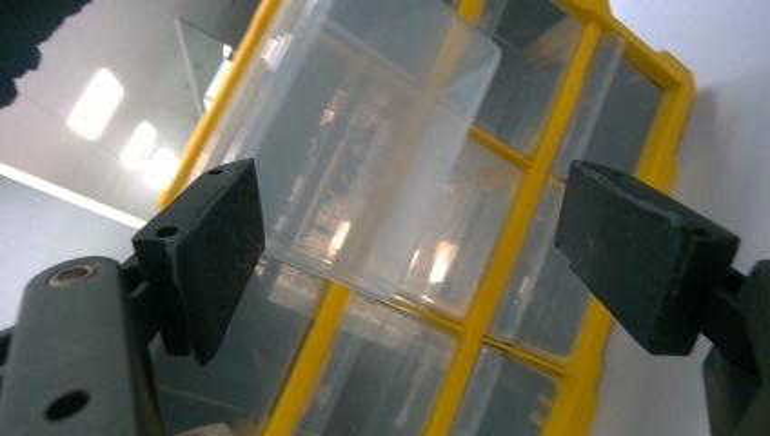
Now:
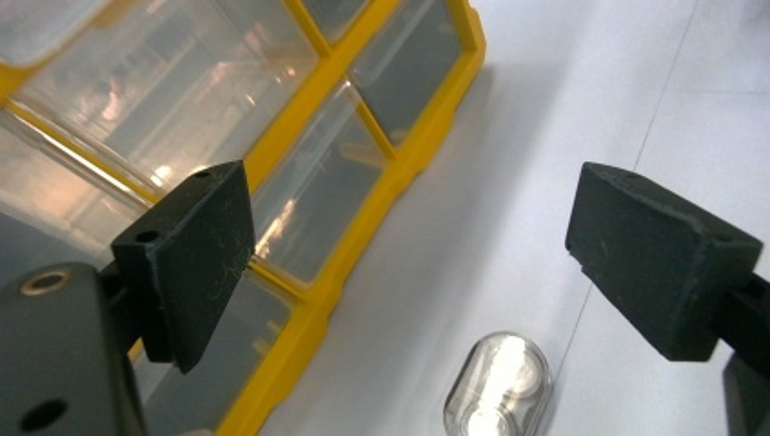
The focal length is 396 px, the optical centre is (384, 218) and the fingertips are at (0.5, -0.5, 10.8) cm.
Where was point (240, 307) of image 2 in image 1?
[509, 384]
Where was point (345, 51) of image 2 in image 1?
[543, 156]
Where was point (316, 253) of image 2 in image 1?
[565, 328]
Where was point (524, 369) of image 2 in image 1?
out of view
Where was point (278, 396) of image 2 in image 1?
out of view
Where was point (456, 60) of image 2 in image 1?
[660, 103]
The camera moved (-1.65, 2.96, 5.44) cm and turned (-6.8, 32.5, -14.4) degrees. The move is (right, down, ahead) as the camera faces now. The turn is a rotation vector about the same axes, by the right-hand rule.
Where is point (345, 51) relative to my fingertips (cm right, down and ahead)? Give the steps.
Same point in image 1: (543, 156)
Lens distortion: small
Corrected for the turn = (543, 156) rotated by (6.8, -32.5, 14.4) degrees = (328, 124)
Disparity in y = 124 - 51 = 73 px
Pixels from centre = 124 - 218 = -94 px
Depth = (focal length * move down - pixels from centre * move ahead) / disparity = (396 * 2.96 - (-94) * 5.44) / 73 = (1172.16 - (-511.36)) / 73 = 1683.52 / 73 = 23.1 cm
Right of the camera = (x - centre x) * depth / focal length = (345 - 384) * 23.1 / 396 = -2.3 cm
Down from the camera = (y - centre y) * depth / focal length = (51 - 218) * 23.1 / 396 = -9.7 cm
Offset = (right, down, depth) - fingertips = (-2.3, -9.7, 23.1) - (0.5, -0.5, 10.8) = (-2.8, -9.2, 12.3) cm
Would the fingertips close on that exact spot? no
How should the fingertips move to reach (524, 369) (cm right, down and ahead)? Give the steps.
Same point in image 1: out of view, so can't triangulate
Depth ~ 19.2 cm
Right of the camera = (x - centre x) * depth / focal length = (524 - 384) * 19.2 / 396 = 6.8 cm
Down from the camera = (y - centre y) * depth / focal length = (369 - 218) * 19.2 / 396 = 7.3 cm
Offset = (right, down, depth) - fingertips = (6.8, 7.3, 19.2) - (0.5, -0.5, 10.8) = (6.3, 7.8, 8.4) cm
Would the fingertips close on that exact spot? no
